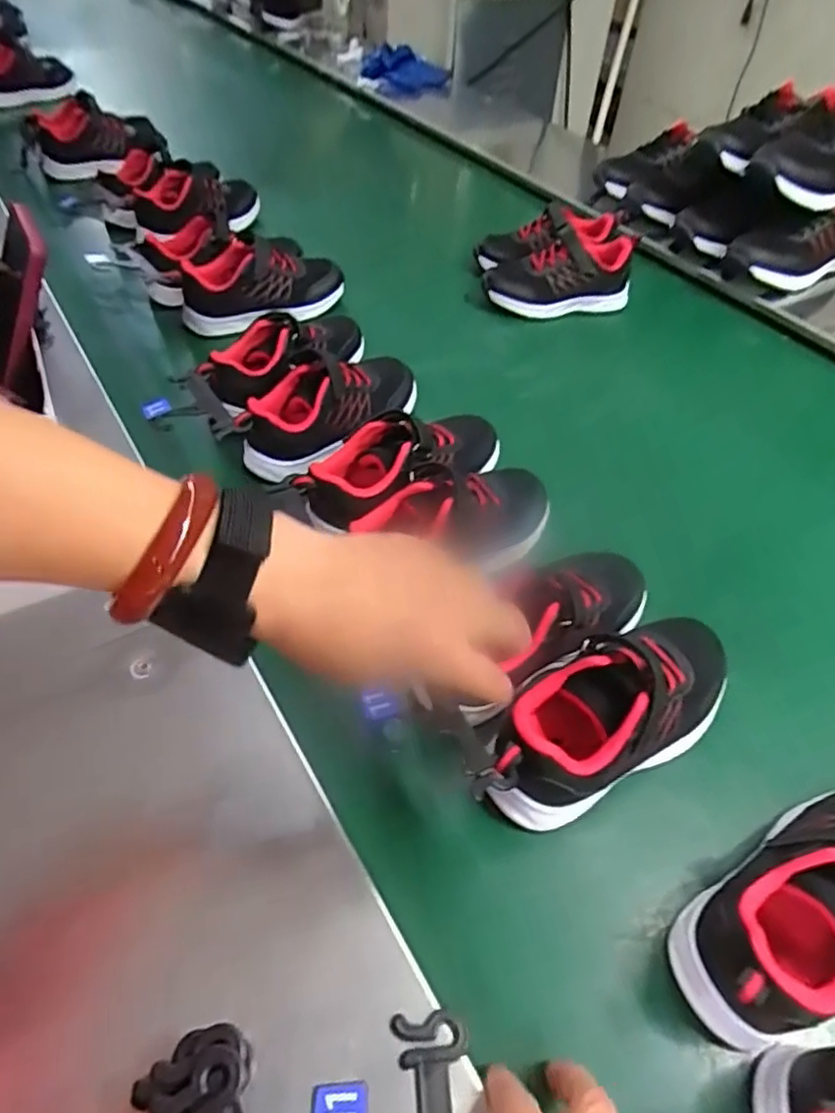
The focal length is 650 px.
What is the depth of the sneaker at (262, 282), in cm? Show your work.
Edges: (181, 309), (344, 275)
Real size across the view ≈ 19.7 cm
Size in the image = √((344 - 181)² + (309 - 275)²) = 167 px
Distance from the camera = focal length · real size / size in the image = 650 · 19.7 / 167 = 76.7 cm
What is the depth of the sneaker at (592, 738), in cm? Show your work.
Edges: (485, 789), (722, 644)
Real size across the view ≈ 18.0 cm
Size in the image = √((722 - 485)² + (789 - 644)²) = 278 px
Distance from the camera = focal length · real size / size in the image = 650 · 18.0 / 278 = 42.1 cm
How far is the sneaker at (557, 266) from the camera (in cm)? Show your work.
Edges: (482, 280), (630, 265)
Real size across the view ≈ 18.9 cm
Size in the image = √((630 - 482)² + (280 - 265)²) = 149 px
Distance from the camera = focal length · real size / size in the image = 650 · 18.9 / 149 = 82.4 cm
